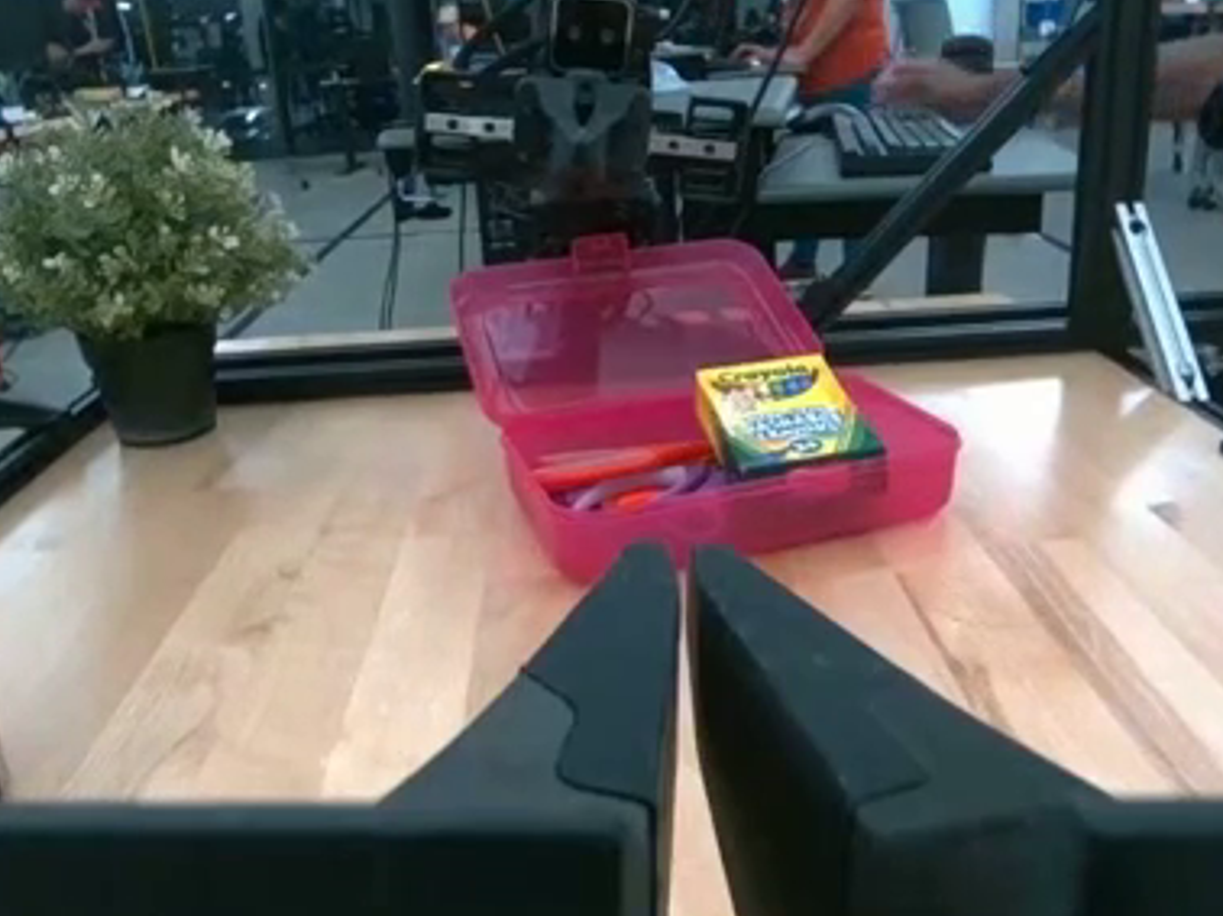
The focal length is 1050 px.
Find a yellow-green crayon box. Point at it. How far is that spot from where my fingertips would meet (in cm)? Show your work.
Where the fingertips would meet: at (684, 594), depth ≈ 11.0 cm
Yellow-green crayon box: at (784, 422), depth ≈ 52.6 cm
Forward = object depth - fingertip depth = 52.6 - 11.0 = 41.6 cm
Right of the fingertips ≈ 8.9 cm
Down from the fingertips ≈ -1.3 cm
Total distance = sqrt(forward^2 + right^2 + down^2) = sqrt(41.6^2 + 8.9^2 + (-1.3)^2) = 42.6 cm
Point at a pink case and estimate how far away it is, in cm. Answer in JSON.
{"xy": [590, 331], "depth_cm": 66.4}
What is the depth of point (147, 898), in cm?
3.6
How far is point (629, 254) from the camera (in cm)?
69.5
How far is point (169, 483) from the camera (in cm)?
63.0
